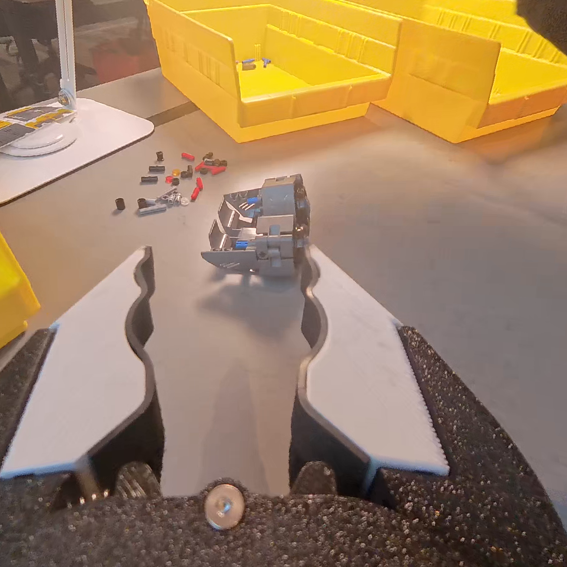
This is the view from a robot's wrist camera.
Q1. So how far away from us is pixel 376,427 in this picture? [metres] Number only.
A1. 0.071

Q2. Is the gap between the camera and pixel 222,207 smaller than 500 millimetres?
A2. yes

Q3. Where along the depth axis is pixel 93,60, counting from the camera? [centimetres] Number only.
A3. 202.0

